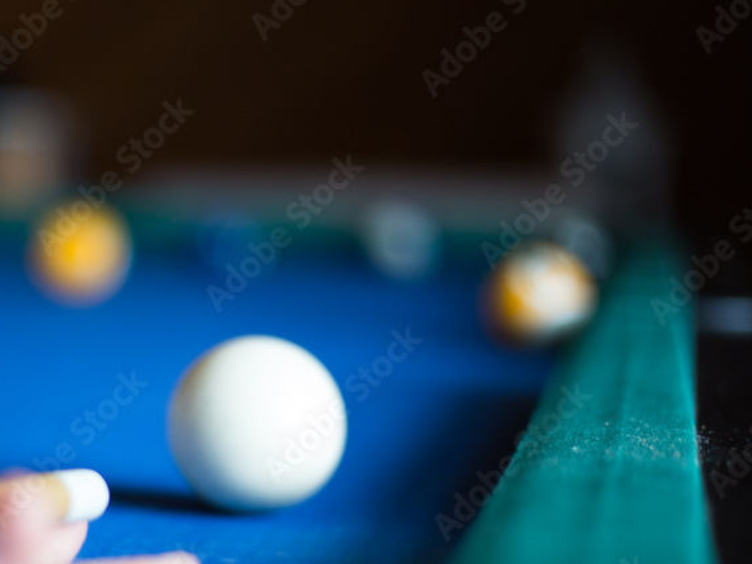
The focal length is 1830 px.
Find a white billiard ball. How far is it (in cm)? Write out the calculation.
Pixel: (257, 424)
Endpoints: (167, 428), (345, 420)
Span in pixels = √((345 − 167)² + (428 − 420)²) = 178 px
Physical span ≈ 6.1 cm
Distance from the camera = focal length × physical span / span in pixels = 1830 × 6.1 / 178 = 62.7 cm
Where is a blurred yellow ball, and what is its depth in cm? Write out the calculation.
Pixel: (538, 294)
Endpoints: (485, 313), (592, 278)
Span in pixels = √((592 − 485)² + (313 − 278)²) = 113 px
Physical span ≈ 5.1 cm
Distance from the camera = focal length × physical span / span in pixels = 1830 × 5.1 / 113 = 82.6 cm
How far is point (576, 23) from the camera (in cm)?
165.8
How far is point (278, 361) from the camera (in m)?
0.637
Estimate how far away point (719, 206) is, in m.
1.623
